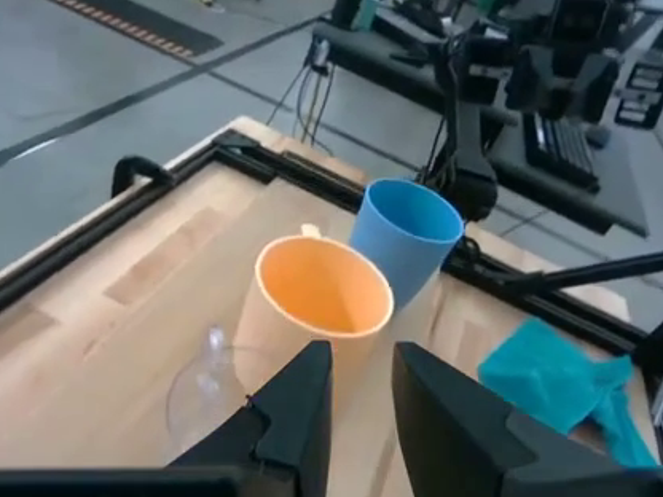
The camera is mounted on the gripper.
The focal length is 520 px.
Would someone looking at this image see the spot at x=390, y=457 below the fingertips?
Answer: Yes.
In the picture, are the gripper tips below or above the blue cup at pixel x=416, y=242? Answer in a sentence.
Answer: The gripper tips appear below the blue cup at pixel x=416, y=242 in the picture.
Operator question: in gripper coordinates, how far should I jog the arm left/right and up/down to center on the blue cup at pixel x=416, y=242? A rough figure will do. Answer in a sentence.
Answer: You'd move 7 centimetres to the right and 7 centimetres down.
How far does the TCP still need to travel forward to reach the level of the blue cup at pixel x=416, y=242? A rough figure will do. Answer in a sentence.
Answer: That'd be 32 centimetres.
